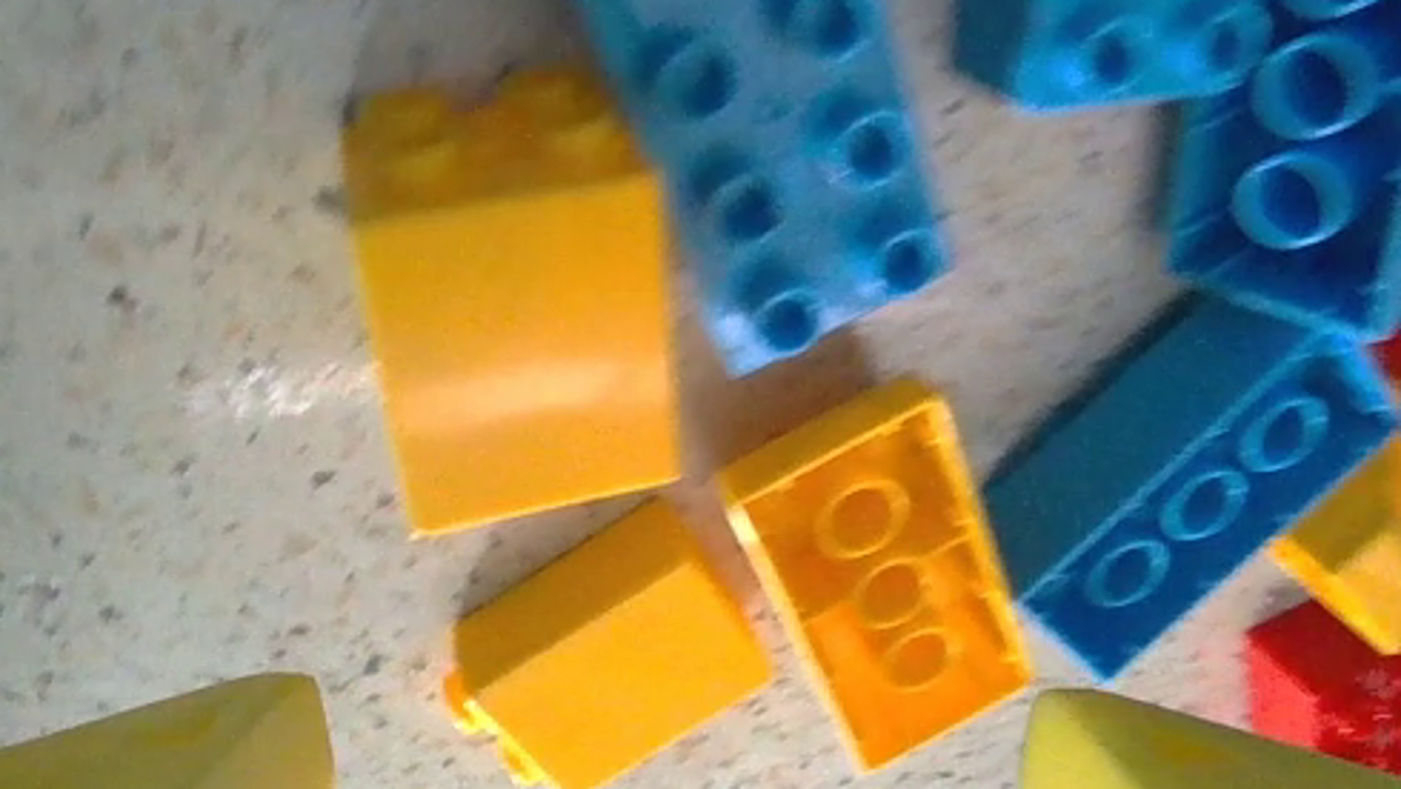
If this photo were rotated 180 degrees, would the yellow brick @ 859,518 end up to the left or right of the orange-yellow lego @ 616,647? left
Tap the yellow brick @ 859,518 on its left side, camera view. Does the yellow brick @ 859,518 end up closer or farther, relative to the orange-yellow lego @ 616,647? farther
